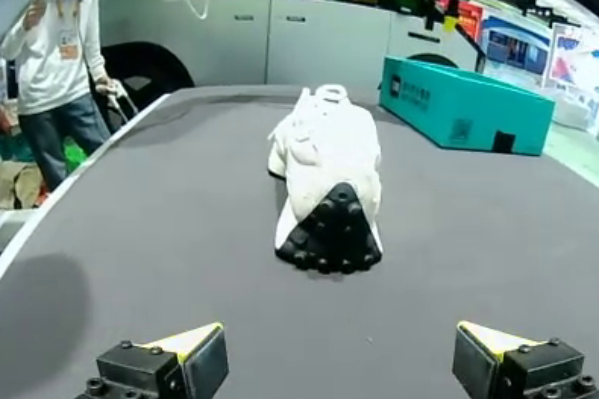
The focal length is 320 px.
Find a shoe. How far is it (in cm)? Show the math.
Pixel: (325, 146)
Endpoints: (286, 180), (378, 179)
Size in pixels = sqrt((378 - 286)^2 + (180 - 179)^2) = 92 px
Real size: about 7.5 cm
Distance = focal length * real size / size in pixels = 320 * 7.5 / 92 = 26.1 cm
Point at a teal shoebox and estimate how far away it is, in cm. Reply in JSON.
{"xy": [466, 111], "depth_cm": 54.7}
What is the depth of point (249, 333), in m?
0.199
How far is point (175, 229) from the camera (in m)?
0.288
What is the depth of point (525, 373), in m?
0.063
